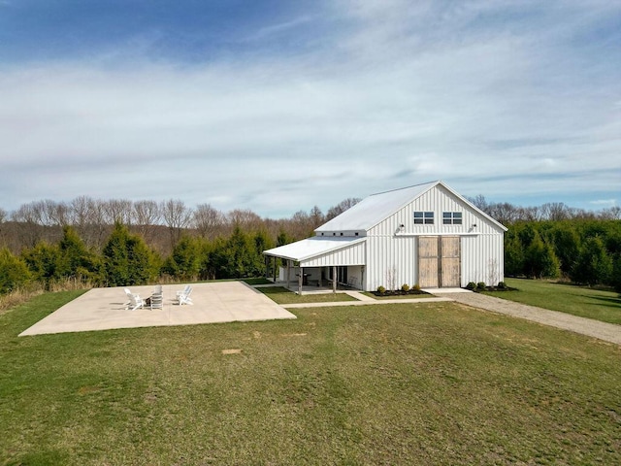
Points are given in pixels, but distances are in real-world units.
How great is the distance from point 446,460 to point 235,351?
6074 millimetres

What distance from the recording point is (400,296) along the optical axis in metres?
19.7

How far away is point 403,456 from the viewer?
5602 mm

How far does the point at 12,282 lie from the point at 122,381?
16.4 m

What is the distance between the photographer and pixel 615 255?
2608 centimetres

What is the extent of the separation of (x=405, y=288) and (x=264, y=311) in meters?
8.05

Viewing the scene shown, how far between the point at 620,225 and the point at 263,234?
961 inches

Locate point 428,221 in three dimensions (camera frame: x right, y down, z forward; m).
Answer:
(6.06, -0.57, 21.91)

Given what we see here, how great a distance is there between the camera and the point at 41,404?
7.22m

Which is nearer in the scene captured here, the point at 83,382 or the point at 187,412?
the point at 187,412

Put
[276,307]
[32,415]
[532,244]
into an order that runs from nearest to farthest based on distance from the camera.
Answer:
[32,415] < [276,307] < [532,244]

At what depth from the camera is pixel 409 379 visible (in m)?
8.51

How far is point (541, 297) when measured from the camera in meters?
19.3

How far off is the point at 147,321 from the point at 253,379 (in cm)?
700

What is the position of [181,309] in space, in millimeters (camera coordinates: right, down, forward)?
(-4960, 2939, 16453)

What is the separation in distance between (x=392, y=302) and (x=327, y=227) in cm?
1057

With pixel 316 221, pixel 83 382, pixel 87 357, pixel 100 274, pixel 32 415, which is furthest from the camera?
pixel 316 221

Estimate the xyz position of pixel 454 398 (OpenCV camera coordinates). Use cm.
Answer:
(254, 292, 753)

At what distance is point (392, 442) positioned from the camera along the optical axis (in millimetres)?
5980

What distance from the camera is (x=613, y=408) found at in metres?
7.16

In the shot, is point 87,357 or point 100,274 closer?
point 87,357

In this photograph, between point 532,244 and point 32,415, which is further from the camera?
point 532,244

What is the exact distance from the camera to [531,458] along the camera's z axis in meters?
5.56
